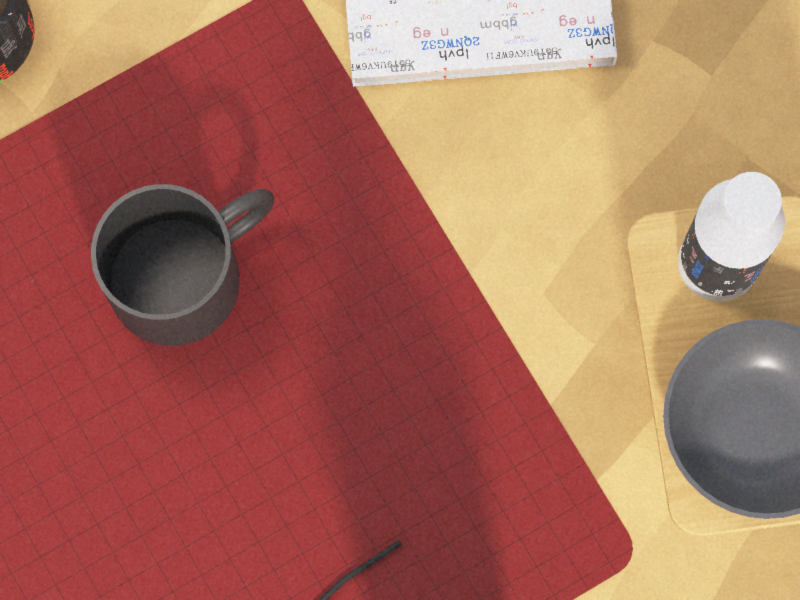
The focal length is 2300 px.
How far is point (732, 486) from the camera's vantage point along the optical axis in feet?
4.214

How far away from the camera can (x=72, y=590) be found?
4.609 ft

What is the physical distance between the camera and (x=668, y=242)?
1327mm

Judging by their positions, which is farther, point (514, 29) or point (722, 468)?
point (514, 29)

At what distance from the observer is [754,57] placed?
148.1 centimetres

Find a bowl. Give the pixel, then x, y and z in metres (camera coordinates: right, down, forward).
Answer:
[740,418], at (0.192, 0.067, 1.299)

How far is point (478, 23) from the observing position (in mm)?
1468

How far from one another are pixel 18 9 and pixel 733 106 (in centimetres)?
45.6

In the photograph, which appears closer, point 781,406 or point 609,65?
point 781,406

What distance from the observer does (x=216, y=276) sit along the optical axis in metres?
1.445

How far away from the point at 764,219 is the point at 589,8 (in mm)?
322

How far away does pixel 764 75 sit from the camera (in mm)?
1478

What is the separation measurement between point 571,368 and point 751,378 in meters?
0.160

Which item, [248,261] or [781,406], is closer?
[781,406]

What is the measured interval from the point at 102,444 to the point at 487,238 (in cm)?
27.4

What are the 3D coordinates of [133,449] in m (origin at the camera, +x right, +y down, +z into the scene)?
(-0.165, 0.093, 1.424)

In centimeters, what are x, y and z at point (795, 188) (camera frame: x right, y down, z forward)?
(25.1, -7.1, 146.1)

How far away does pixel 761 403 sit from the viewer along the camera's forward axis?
51.23 inches
